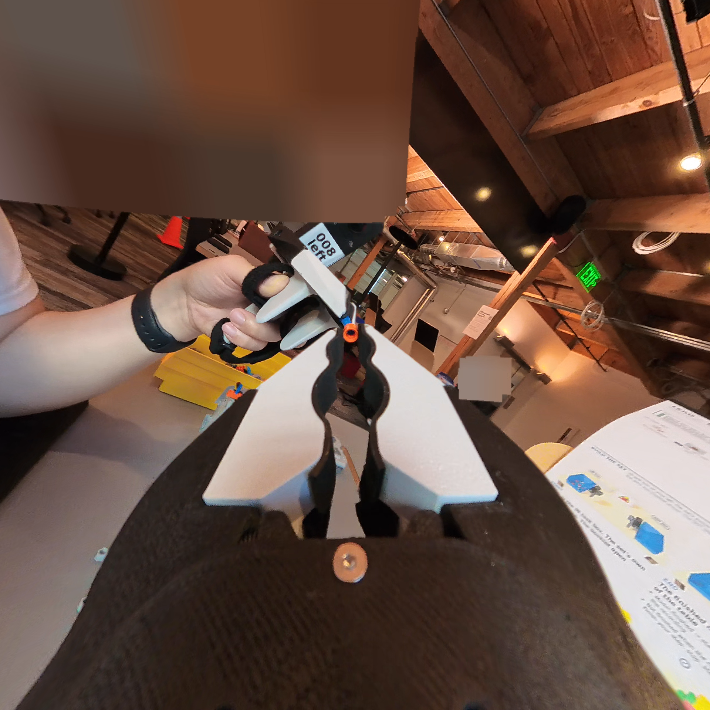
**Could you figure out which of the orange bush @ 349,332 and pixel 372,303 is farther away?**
pixel 372,303

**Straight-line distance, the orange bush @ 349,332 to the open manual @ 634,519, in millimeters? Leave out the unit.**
455

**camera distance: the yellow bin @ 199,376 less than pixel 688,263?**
yes

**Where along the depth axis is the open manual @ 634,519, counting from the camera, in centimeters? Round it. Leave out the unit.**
36

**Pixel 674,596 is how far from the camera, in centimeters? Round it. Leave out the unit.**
31

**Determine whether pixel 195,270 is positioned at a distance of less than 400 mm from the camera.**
yes

